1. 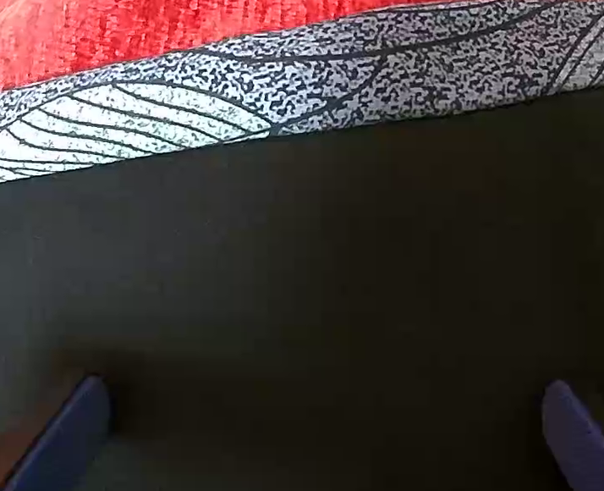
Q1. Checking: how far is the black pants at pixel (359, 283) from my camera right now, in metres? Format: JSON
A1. {"value_m": 0.114}

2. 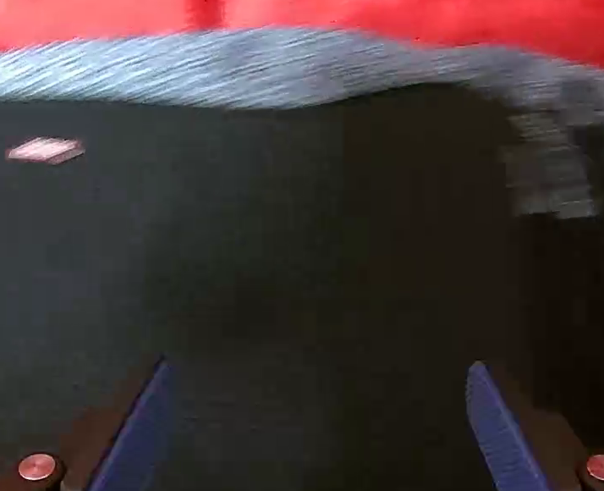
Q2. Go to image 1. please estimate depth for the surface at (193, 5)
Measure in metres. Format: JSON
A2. {"value_m": 0.150}

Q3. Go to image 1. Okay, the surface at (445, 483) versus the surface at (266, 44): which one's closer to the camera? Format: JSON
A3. {"value": "surface at (445, 483)"}

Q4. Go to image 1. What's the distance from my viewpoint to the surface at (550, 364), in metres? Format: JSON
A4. {"value_m": 0.104}

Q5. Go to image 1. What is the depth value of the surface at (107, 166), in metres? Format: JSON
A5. {"value_m": 0.131}

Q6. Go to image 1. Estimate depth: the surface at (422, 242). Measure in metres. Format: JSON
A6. {"value_m": 0.116}

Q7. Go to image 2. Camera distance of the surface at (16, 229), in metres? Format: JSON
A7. {"value_m": 0.165}

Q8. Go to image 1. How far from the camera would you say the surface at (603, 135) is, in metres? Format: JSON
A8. {"value_m": 0.117}

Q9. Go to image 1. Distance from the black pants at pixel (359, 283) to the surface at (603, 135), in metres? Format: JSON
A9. {"value_m": 0.075}

